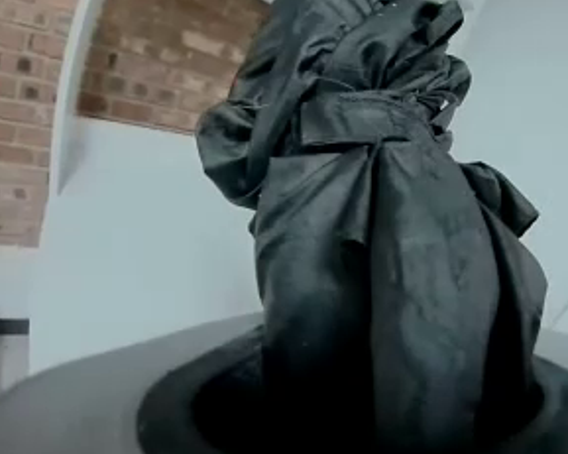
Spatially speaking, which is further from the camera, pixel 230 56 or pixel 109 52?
pixel 230 56

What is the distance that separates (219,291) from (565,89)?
1.272 metres

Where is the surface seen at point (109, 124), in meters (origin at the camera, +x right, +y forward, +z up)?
(-0.461, 0.721, 0.240)

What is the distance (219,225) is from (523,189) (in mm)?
1054

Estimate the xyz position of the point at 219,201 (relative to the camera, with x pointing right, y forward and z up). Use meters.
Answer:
(-0.161, 0.751, 0.060)

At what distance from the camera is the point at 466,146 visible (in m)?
1.050

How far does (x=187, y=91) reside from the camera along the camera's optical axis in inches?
31.94

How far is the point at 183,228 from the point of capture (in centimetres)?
62.5

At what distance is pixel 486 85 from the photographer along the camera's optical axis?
942 mm

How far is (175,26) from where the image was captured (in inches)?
26.74

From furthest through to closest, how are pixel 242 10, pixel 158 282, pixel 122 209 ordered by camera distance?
pixel 242 10
pixel 122 209
pixel 158 282

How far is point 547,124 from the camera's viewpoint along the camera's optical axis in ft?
2.518

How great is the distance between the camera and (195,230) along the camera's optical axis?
0.636 metres

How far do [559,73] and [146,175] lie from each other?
4.612ft

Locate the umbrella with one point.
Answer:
[376,193]

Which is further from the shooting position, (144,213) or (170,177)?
(170,177)

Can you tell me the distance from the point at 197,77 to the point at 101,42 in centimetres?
27.4

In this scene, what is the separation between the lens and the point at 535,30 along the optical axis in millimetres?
728
